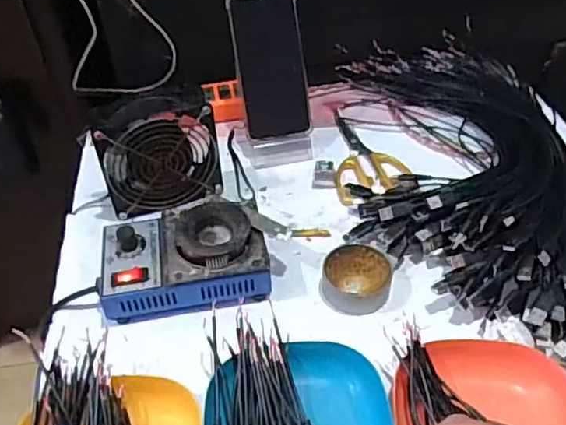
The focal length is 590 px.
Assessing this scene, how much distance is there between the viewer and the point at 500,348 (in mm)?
476

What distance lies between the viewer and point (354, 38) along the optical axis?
767 mm

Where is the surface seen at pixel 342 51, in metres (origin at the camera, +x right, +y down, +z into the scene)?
(0.078, -0.210, 0.766)

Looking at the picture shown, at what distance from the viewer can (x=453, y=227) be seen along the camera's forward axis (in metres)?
0.551

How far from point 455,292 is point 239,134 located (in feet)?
1.073

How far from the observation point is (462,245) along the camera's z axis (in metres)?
0.547

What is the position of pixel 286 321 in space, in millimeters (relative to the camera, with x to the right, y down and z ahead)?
(4, 98, 535)

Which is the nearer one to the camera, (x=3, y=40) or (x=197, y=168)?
(x=197, y=168)

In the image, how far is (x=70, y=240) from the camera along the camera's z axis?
0.602 meters

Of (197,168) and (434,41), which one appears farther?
(434,41)

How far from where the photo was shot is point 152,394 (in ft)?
1.547

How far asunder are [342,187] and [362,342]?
0.189 m

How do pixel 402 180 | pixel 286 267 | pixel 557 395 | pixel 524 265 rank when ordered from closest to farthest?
pixel 557 395 → pixel 524 265 → pixel 286 267 → pixel 402 180

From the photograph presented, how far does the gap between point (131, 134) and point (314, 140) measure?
23.4 centimetres

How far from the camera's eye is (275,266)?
1.899ft

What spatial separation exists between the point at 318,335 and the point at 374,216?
137 millimetres

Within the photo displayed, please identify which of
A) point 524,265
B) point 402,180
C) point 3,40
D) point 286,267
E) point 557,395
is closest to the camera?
point 557,395

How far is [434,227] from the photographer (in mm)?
556

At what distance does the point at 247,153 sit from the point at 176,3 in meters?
0.195

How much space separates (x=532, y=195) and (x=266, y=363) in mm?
312

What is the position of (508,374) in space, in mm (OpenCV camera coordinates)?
(180, 129, 467)

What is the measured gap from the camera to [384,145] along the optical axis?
70.8cm

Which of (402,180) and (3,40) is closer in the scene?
(402,180)
